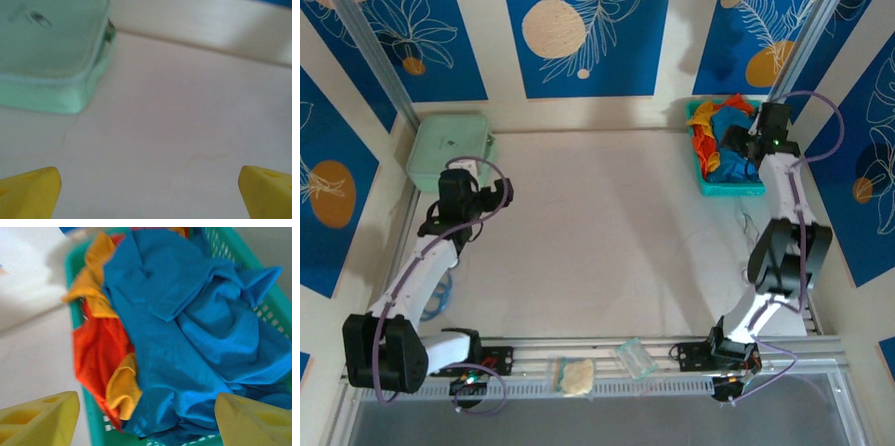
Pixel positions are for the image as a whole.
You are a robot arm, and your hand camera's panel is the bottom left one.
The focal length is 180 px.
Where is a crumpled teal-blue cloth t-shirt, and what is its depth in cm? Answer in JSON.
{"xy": [191, 332], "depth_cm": 17.7}
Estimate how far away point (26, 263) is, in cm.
30.8
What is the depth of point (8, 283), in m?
0.331
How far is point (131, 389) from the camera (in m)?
0.192
